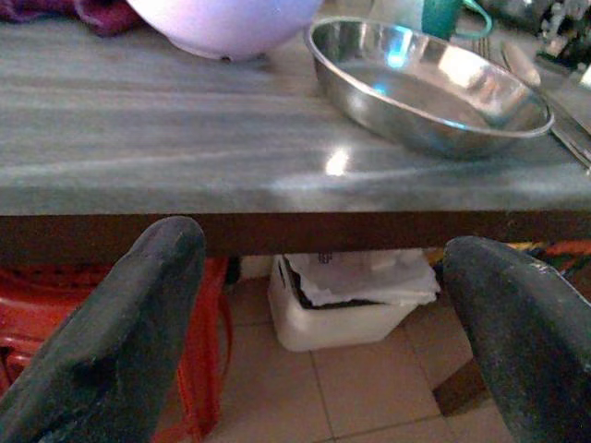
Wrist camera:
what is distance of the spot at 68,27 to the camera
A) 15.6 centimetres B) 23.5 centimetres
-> B
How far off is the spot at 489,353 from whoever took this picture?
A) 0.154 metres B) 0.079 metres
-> B
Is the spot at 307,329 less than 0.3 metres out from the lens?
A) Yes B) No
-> B
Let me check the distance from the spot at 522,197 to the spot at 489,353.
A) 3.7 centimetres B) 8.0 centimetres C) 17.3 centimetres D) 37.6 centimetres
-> C
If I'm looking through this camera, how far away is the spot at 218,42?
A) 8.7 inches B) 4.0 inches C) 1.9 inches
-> A
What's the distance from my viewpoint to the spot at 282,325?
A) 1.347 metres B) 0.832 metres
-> B
